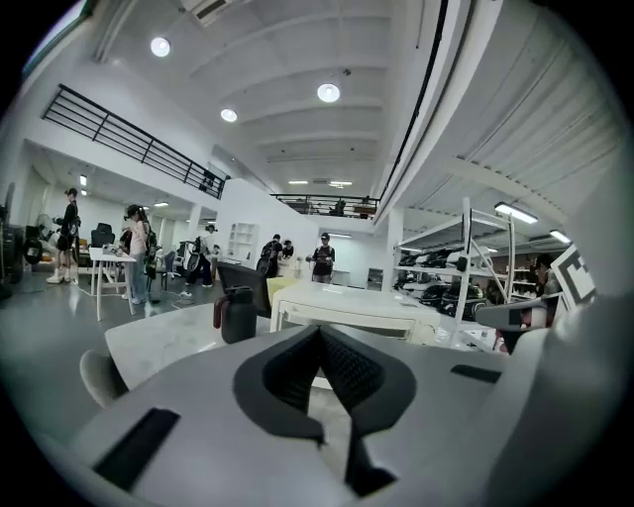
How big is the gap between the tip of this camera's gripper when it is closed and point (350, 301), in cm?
26.3

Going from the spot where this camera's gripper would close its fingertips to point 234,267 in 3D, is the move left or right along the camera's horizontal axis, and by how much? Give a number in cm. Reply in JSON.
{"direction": "left", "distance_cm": 55.6}

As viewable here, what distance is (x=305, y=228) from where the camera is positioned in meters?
4.198

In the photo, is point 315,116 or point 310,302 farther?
point 315,116

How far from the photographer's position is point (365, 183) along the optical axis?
6832 millimetres

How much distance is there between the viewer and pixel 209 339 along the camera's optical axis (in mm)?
453

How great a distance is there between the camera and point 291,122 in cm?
424.1

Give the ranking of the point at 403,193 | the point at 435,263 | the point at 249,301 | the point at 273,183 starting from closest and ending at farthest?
the point at 249,301 → the point at 435,263 → the point at 403,193 → the point at 273,183

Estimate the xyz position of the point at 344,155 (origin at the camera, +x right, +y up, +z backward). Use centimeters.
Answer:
(113.9, 415.2, -563.0)

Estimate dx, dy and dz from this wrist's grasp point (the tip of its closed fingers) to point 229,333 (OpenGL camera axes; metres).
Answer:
(-0.319, -0.229, -0.339)

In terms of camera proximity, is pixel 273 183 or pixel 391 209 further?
pixel 273 183

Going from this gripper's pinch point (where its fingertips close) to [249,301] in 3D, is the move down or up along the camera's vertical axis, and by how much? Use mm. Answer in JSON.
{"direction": "down", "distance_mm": 119}

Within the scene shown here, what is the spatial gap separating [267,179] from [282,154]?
1.482 metres

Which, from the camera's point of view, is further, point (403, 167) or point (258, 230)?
point (258, 230)

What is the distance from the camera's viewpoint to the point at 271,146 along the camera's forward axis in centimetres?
537.1

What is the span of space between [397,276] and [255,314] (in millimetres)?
2871

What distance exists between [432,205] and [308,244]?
10.587 ft

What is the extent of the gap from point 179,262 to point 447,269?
527.2 cm

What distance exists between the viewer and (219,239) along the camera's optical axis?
14.349 ft

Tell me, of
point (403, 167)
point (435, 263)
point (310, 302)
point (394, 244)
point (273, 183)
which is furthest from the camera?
point (273, 183)

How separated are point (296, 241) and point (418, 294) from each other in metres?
3.244

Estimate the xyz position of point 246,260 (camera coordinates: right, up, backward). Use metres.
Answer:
(-2.050, -0.209, -4.071)

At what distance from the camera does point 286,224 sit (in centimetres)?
423.3

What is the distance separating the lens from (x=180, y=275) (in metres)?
3.274

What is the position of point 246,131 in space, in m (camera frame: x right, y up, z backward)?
(-2.737, 4.730, -4.481)

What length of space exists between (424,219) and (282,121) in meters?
5.621

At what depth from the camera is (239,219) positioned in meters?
4.359
